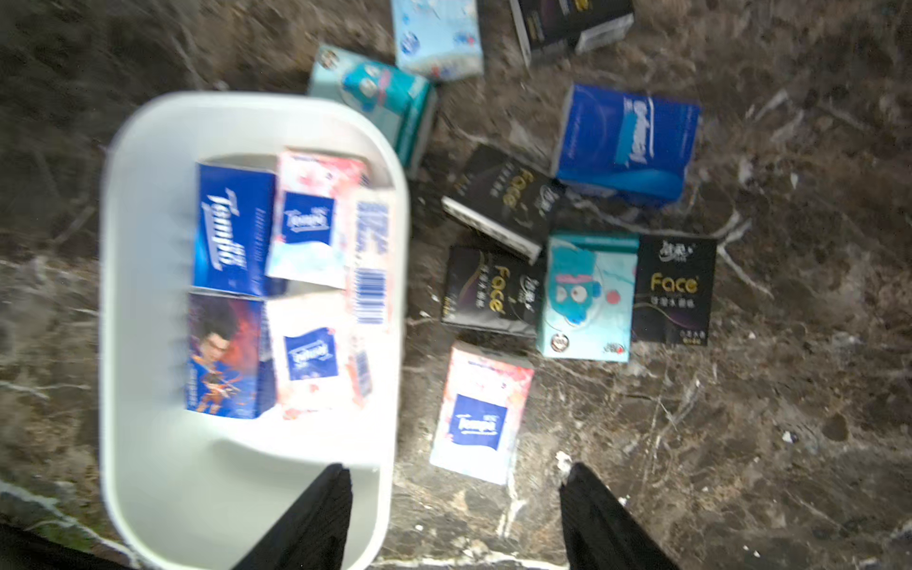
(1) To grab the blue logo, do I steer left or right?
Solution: right
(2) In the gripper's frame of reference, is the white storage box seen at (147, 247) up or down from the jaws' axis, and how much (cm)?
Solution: up 2.6 cm
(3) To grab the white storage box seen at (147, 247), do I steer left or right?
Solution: left
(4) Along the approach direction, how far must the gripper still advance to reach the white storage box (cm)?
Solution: about 11.4 cm
